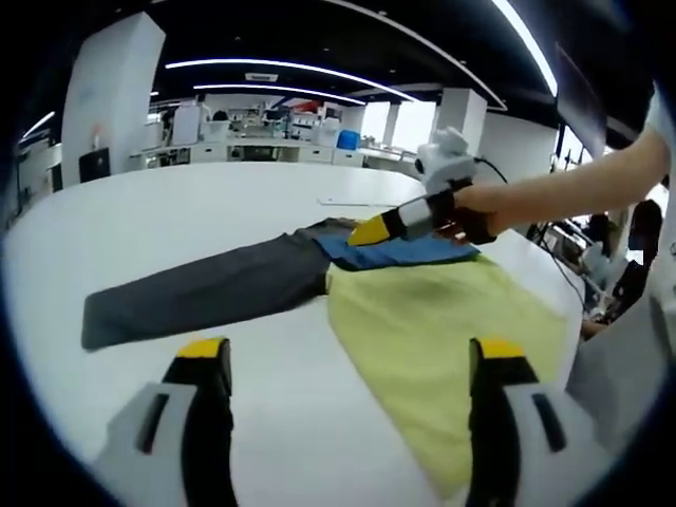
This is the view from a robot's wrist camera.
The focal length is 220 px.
The z-distance from the camera to the surface at (220,258) is 0.264 m.
Given the surface at (255,377) and the surface at (209,303), the farther one from the lens is the surface at (209,303).
In this photo, of the surface at (363,369) and the surface at (442,229), the one closer to the camera is the surface at (363,369).
Comparing how far the surface at (252,223) and the surface at (358,383) are from the camera, the nearer is the surface at (358,383).
Measured in 3D, the distance from the surface at (363,369) to the surface at (252,223) is 0.312 m.
